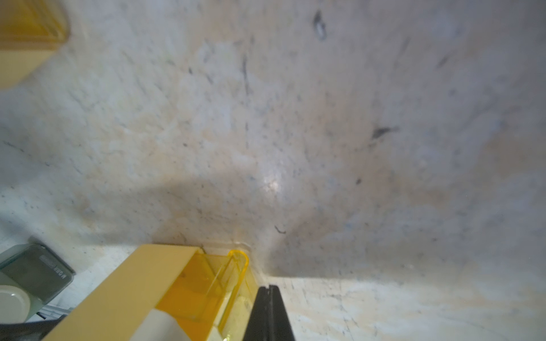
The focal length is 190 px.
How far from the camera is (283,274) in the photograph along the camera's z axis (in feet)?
0.304

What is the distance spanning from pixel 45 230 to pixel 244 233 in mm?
215

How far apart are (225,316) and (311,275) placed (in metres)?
0.040

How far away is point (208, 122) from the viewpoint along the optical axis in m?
0.064

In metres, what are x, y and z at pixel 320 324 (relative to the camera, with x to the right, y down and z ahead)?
(0.028, 0.077, 0.107)

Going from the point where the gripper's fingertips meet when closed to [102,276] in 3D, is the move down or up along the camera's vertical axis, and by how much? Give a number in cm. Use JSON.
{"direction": "down", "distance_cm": 4.0}

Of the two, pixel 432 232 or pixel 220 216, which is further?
pixel 220 216

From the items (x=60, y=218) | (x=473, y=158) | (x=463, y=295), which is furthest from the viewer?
(x=60, y=218)

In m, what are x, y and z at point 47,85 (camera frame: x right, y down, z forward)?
(-0.091, -0.035, 0.078)

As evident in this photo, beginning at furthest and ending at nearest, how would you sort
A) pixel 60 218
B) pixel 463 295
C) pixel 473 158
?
pixel 60 218 > pixel 463 295 > pixel 473 158

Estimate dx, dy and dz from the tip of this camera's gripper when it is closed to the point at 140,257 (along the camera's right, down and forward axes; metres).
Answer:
(-0.073, -0.009, 0.012)

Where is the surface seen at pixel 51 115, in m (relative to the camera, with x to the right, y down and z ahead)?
(-0.100, -0.026, 0.088)

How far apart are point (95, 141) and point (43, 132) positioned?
36 millimetres

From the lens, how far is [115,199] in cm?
10.7

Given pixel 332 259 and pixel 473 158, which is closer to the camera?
pixel 473 158

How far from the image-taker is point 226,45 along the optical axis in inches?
2.00

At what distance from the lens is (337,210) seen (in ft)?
0.217

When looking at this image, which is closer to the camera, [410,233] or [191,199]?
[410,233]

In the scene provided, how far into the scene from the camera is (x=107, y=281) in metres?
0.098

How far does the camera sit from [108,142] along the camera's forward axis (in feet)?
0.277

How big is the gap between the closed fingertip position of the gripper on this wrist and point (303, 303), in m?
0.022

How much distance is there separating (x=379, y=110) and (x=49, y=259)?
0.310m

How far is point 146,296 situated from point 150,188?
4.5cm

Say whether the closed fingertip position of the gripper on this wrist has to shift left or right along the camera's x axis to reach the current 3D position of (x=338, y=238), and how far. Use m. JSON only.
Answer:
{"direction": "right", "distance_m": 0.025}

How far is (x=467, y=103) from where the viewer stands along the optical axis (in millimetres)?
42

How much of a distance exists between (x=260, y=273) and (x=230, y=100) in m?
0.080

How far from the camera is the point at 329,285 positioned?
87 millimetres
